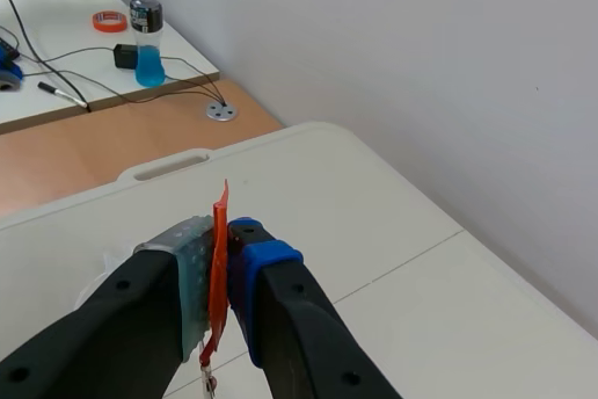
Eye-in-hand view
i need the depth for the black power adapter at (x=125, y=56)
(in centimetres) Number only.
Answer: 108.9
